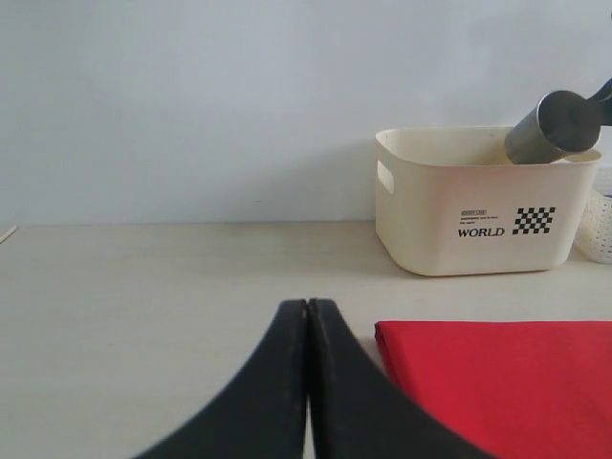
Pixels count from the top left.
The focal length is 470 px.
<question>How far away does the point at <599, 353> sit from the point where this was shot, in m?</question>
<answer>0.431 m.</answer>
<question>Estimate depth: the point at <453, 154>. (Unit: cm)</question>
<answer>68.0 cm.</answer>
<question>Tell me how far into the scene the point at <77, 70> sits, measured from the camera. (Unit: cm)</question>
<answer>60.8 cm.</answer>
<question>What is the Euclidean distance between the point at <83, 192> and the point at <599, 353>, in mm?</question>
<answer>654 mm.</answer>
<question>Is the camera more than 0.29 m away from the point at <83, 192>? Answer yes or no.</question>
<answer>Yes.</answer>
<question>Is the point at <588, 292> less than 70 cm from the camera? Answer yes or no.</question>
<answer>Yes.</answer>
